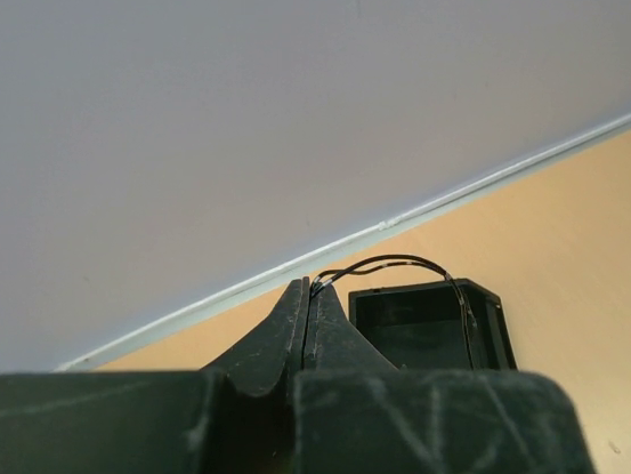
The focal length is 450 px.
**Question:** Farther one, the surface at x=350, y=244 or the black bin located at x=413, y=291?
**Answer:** The surface at x=350, y=244.

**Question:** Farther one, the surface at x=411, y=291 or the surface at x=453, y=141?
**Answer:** The surface at x=453, y=141.

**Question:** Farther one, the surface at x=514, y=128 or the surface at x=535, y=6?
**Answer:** The surface at x=514, y=128.

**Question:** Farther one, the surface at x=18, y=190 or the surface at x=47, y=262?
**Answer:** The surface at x=47, y=262.

